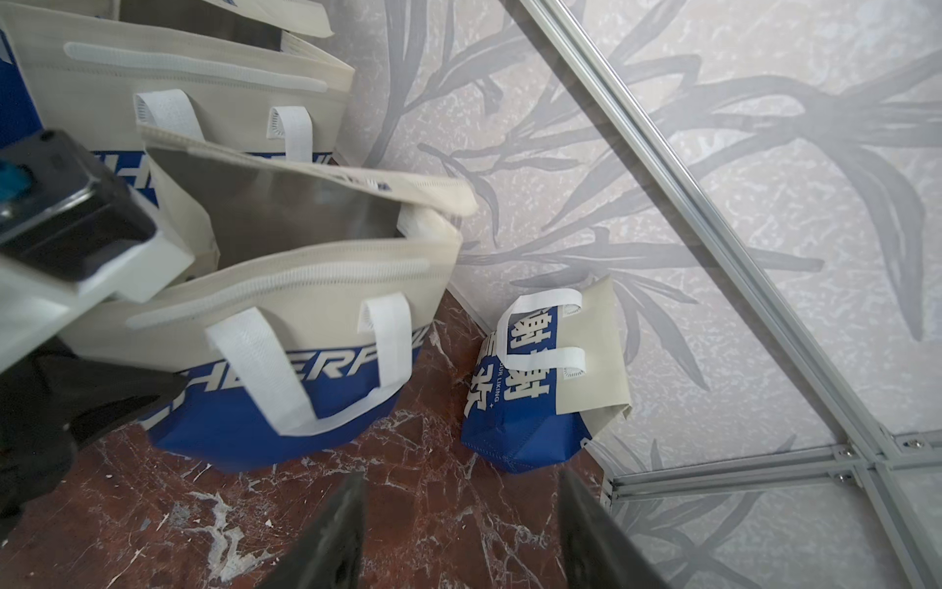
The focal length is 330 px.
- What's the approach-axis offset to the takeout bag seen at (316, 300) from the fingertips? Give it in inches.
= 3.6
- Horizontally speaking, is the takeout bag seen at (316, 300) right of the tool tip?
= No
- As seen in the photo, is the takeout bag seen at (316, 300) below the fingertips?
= No
